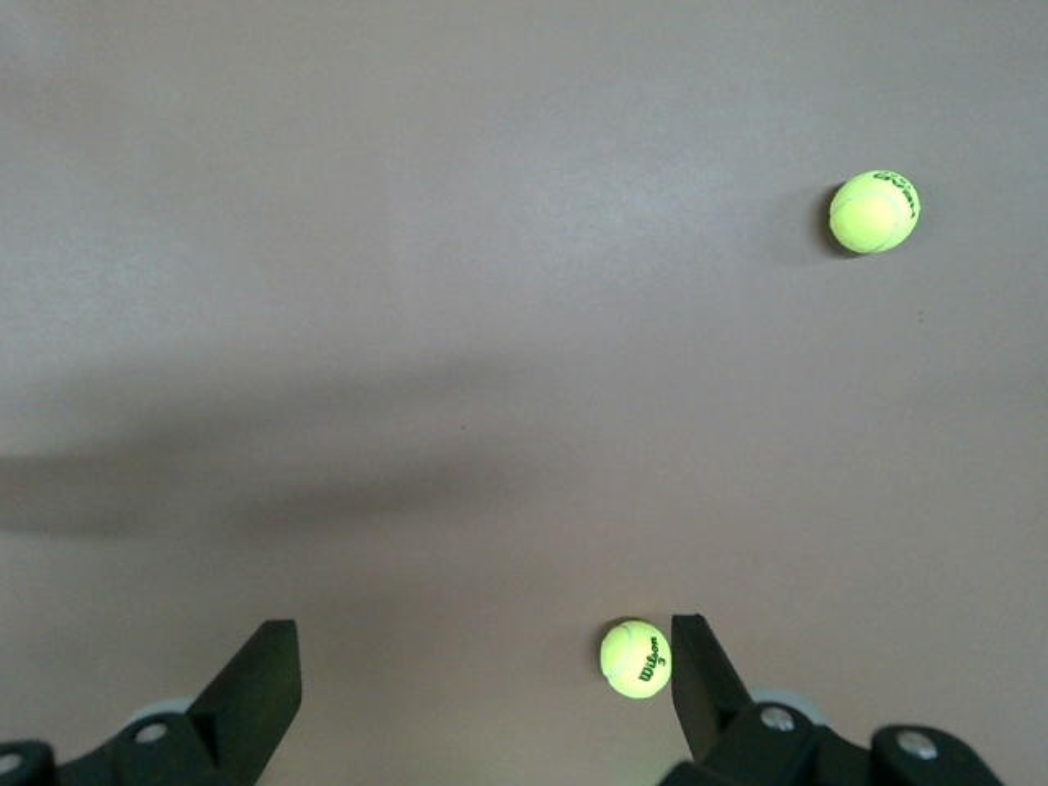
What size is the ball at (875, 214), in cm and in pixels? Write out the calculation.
Actual span: about 6.5 cm
Opposite edges: (875, 171), (875, 252)
Span in pixels = 252 - 171 = 81 px
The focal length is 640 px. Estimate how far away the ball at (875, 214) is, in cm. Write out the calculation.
Depth = focal length * actual span / span in pixels = 640 * 6.5 / 81 = 51.4 cm
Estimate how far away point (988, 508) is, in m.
0.605
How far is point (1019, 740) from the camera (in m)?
0.654
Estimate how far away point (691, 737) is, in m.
0.139
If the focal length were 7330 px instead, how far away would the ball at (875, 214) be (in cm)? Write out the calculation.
Depth = focal length * actual span / span in pixels = 7330 * 6.5 / 81 = 588.2 cm
